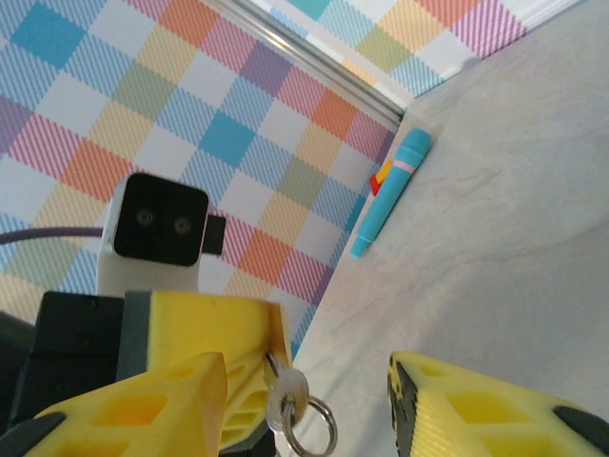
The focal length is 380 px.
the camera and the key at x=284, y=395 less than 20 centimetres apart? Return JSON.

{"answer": true}

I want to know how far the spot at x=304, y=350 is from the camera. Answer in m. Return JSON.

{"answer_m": 0.675}

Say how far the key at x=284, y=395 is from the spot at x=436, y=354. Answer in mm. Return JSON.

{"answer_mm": 348}

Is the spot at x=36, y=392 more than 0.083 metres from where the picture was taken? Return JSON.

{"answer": true}

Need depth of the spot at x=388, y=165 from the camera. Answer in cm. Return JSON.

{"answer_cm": 65.5}

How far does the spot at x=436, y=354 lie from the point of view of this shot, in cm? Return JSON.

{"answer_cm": 39.5}

